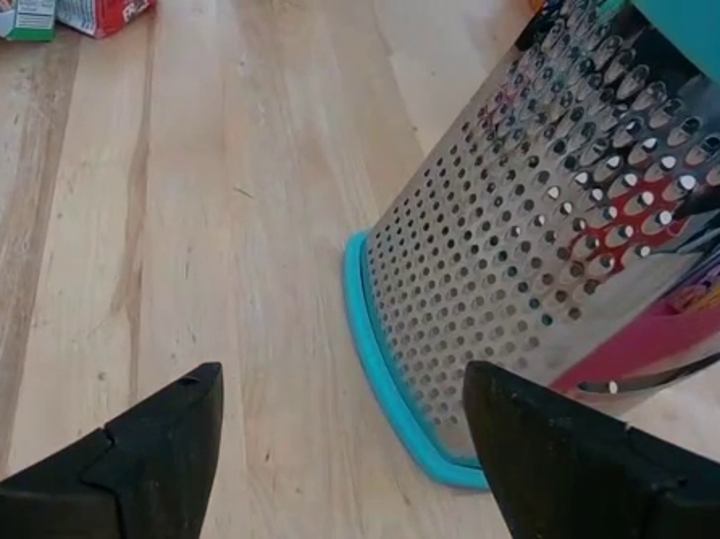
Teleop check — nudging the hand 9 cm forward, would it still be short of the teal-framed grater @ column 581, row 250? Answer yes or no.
No.

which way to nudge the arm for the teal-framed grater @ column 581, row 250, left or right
right

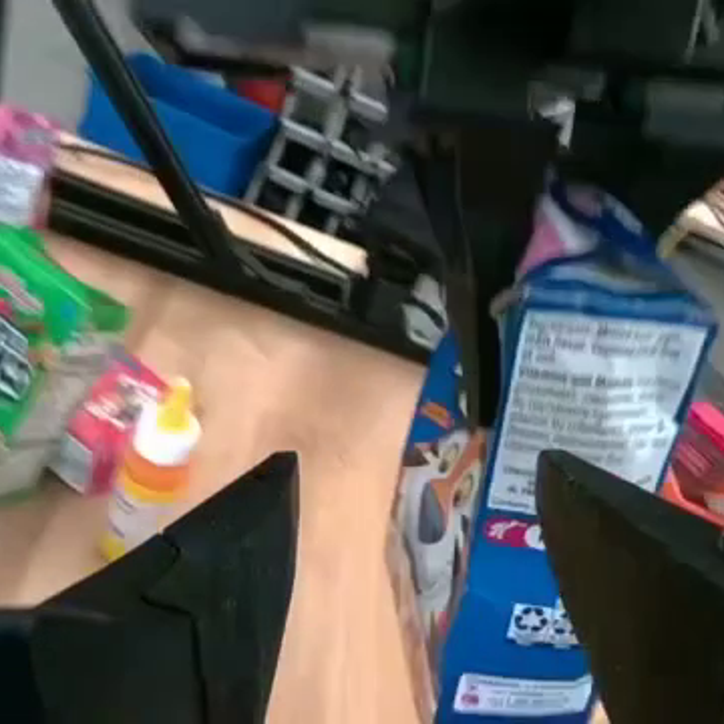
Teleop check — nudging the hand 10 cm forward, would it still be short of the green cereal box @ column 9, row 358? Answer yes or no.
Yes.

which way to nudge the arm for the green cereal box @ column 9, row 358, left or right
left

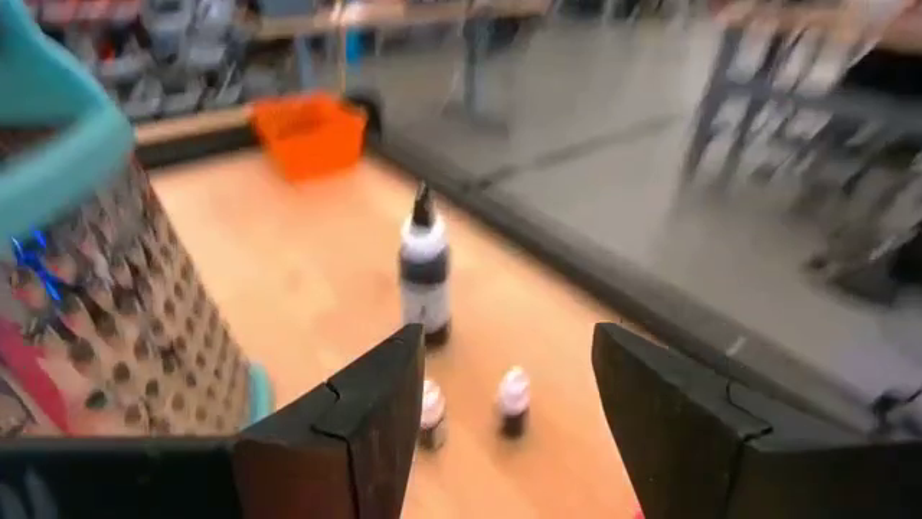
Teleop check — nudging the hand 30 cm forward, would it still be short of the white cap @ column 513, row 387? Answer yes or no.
No.

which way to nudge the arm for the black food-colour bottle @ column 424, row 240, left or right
left

